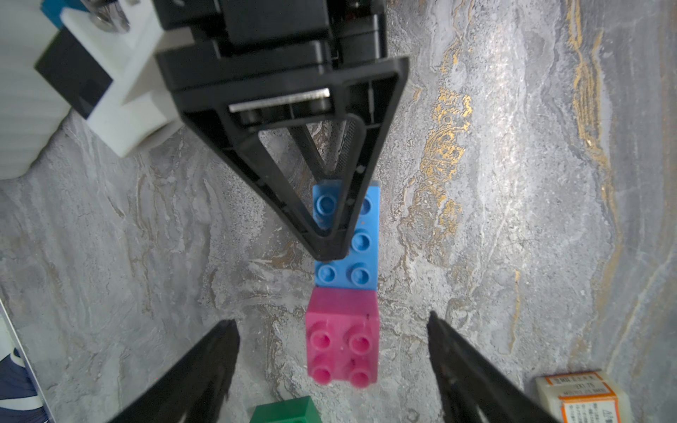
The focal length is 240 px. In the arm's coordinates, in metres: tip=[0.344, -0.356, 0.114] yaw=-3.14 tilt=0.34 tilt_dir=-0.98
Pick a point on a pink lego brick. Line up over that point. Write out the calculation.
Pink lego brick: pixel (342, 314)
Where the gripper would land: (334, 330)
Offset right in the image ≈ 0.003 m
Offset up in the image ≈ 0.005 m
Image right, in the arm's axes = (cos(yaw), sin(yaw)) = (cos(-3.14), sin(-3.14)) = (-1.000, -0.002)
Image up, in the arm's axes = (-sin(yaw), cos(yaw)) = (0.002, -1.000)
Move = offset right × image right + offset up × image up = 0.003 × (-1.000, -0.002) + 0.005 × (0.002, -1.000) = (-0.003, -0.005) m
New position = tip + move = (0.344, -0.356) + (-0.003, -0.005) = (0.341, -0.361) m
Distance to move = √((-0.003)² + (-0.005)²) = 0.006 m
Already lined up (within 0.02 m)? 0.006 < 0.02, so yes
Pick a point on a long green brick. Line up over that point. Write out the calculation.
Long green brick: pixel (294, 407)
Where the gripper would land: (334, 330)
Offset right in the image ≈ -0.056 m
Offset up in the image ≈ -0.157 m
Image right, in the arm's axes = (cos(yaw), sin(yaw)) = (cos(-3.14), sin(-3.14)) = (-1.000, -0.002)
Image up, in the arm's axes = (-sin(yaw), cos(yaw)) = (0.002, -1.000)
Move = offset right × image right + offset up × image up = -0.056 × (-1.000, -0.002) + (-0.157) × (0.002, -1.000) = (0.056, 0.157) m
New position = tip + move = (0.344, -0.356) + (0.056, 0.157) = (0.400, -0.199) m
Distance to move = √(0.056² + 0.157²) = 0.167 m
Already lined up (within 0.02 m)? 0.167 ≥ 0.02, so no
